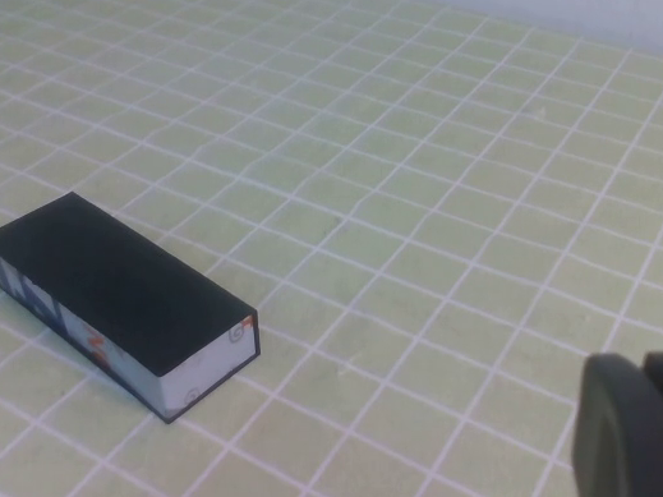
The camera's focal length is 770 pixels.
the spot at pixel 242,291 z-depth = 19.7 inches
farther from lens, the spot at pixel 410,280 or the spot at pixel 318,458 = the spot at pixel 410,280
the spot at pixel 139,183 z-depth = 23.6 inches
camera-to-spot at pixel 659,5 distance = 28.5 inches
